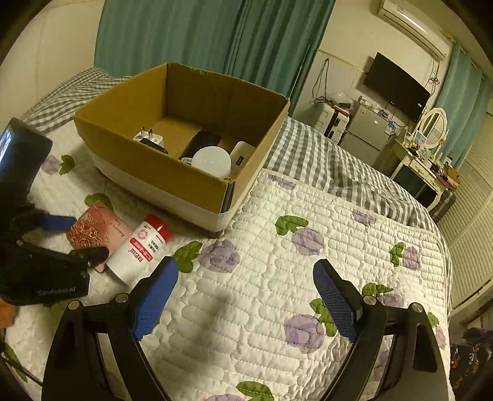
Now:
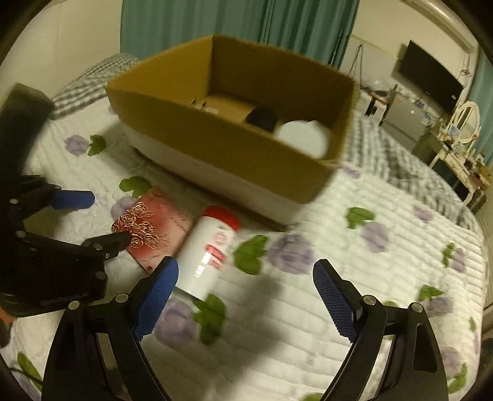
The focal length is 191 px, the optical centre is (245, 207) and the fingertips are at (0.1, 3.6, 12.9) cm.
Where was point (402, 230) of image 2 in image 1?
[340, 234]
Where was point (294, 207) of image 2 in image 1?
[215, 216]
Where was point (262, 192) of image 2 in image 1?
[188, 205]
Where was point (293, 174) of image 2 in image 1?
[204, 190]
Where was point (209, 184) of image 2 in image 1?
[150, 199]
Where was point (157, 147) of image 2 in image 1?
[112, 169]
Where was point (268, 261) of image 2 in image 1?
[198, 262]
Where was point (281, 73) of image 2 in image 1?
[224, 97]
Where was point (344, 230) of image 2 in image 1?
[274, 237]
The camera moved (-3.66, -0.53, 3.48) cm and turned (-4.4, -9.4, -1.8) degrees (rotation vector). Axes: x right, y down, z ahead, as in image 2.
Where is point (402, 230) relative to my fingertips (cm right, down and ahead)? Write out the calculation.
In image 1: (340, 234)
Lens distortion: too large to triangulate
Depth: about 18.5 cm
Right of the camera: about 20.6 cm
Down from the camera: about 3.0 cm
From the fingertips = (right, down, depth) - fingertips = (20.6, 3.0, 18.5) - (0.1, 3.6, 12.9) = (20.5, -0.6, 5.6) cm
If I closed now, would that point be between the fingertips? no
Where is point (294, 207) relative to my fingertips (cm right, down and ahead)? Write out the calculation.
In image 1: (215, 216)
Lens distortion: small
With the camera's turn undone = (215, 216) rotated by (4.4, 9.4, 1.8) degrees = (247, 201)
Disparity in x = 247 - 294 = -47 px
Pixels from centre = 247 - 245 = 2 px
Depth = (focal length * move right - pixels from centre * move ahead) / disparity = (191 * (-3.66) - 2 * 3.48) / (-47) = (-699.06 - 6.96) / (-47) = -706.02 / (-47) = 15.0 cm
Right of the camera = (x - centre x) * depth / focal length = (294 - 245) * 15.0 / 191 = 3.8 cm
Down from the camera = (y - centre y) * depth / focal length = (207 - 207) * 15.0 / 191 = 0.0 cm
From the fingertips = (right, down, depth) - fingertips = (3.8, 0.0, 15.0) - (0.1, 3.6, 12.9) = (3.7, -3.6, 2.1) cm
If I closed now, would that point be between the fingertips? no
